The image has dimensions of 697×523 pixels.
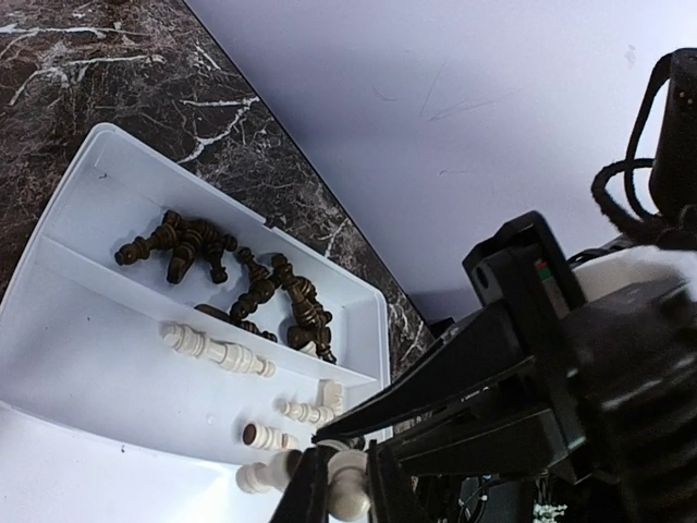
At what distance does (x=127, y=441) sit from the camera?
162 millimetres

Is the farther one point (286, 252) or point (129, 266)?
point (286, 252)

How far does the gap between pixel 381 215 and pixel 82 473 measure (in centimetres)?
44.4

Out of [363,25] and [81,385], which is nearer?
[81,385]

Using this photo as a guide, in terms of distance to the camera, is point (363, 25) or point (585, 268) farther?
point (363, 25)

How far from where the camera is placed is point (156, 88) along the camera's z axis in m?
0.276

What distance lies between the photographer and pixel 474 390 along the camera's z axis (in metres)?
0.108

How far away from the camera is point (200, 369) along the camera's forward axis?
21.6cm

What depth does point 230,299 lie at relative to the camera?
256 millimetres

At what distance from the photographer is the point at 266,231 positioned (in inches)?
10.38

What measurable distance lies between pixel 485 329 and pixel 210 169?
0.261 metres

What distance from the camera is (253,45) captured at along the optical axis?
1.378 feet

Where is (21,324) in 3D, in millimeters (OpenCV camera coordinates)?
(-161, 31, 140)

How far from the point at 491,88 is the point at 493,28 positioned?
7.1cm

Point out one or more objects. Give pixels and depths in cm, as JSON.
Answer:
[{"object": "white tray", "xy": [66, 361], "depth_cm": 15.4}]

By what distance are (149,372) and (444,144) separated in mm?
393

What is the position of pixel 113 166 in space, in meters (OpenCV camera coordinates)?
(-0.145, -0.062, 0.206)

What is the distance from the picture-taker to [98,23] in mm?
241
